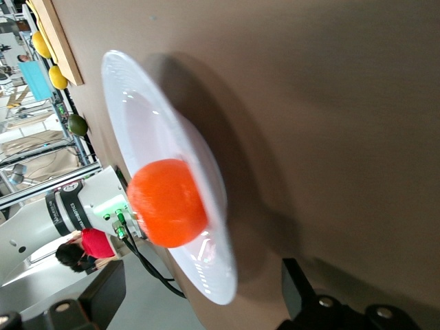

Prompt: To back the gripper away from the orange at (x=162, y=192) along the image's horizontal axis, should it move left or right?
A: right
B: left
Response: A: right

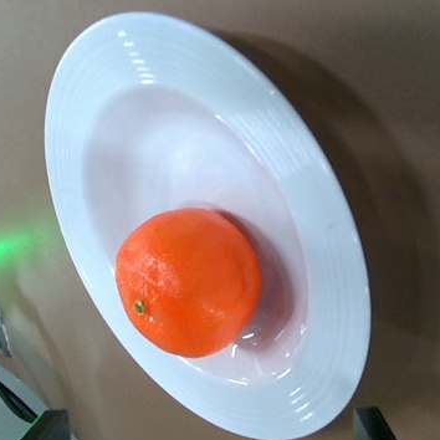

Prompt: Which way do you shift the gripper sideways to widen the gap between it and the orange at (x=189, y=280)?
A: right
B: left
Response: A: right

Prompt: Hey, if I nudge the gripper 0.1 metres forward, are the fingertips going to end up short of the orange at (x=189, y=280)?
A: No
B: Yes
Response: A: No

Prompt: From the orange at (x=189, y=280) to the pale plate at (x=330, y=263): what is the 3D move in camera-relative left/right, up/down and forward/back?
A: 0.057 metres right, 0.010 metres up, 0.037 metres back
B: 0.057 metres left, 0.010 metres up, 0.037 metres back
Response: A: 0.057 metres right, 0.010 metres up, 0.037 metres back

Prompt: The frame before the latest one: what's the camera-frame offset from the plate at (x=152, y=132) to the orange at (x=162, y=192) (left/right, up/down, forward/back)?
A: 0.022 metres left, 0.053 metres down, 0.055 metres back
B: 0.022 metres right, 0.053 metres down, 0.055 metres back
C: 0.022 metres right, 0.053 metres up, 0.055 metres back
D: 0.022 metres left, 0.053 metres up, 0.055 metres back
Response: B: 0.022 metres right, 0.053 metres down, 0.055 metres back

